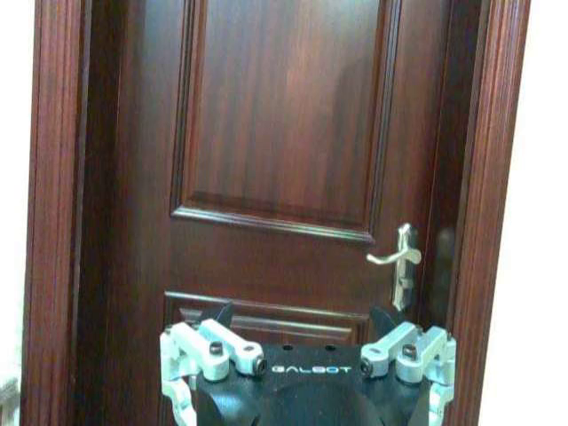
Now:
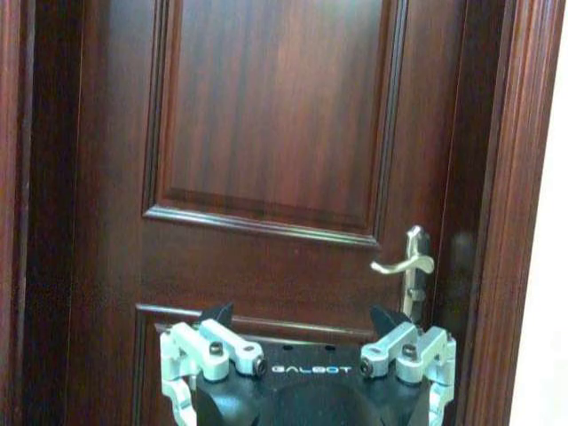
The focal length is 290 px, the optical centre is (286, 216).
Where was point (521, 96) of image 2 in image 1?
[492, 114]
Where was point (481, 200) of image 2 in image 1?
[460, 201]
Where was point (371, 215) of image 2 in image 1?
[367, 214]
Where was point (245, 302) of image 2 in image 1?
[258, 289]
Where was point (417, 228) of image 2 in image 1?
[407, 225]
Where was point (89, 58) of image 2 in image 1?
[126, 80]
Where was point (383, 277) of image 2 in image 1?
[377, 267]
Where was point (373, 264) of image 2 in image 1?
[368, 257]
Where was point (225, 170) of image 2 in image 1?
[242, 176]
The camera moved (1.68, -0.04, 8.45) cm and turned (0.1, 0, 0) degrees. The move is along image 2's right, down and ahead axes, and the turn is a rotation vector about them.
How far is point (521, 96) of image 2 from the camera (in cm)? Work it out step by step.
Same point in image 1: (492, 114)
Lens distortion: small, but non-square pixels can throw off triangulation
Depth ≈ 43.9 cm
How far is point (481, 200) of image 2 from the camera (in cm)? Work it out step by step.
Same point in image 1: (460, 201)
Lens distortion: small
Without the rotation = (460, 201) rotated by (-0.1, 0, 0) degrees = (460, 202)
Disparity in x = 460 − 481 = -21 px
Pixels from centre = 460 − 286 = 174 px
Depth = (focal length × move right − pixels from centre × move ahead) ÷ disparity = (290 × 1.68 − 174 × 8.45) ÷ (-21) = (487.2 − 1470.3) ÷ (-21) = -983.1 ÷ (-21) = 46.8 cm
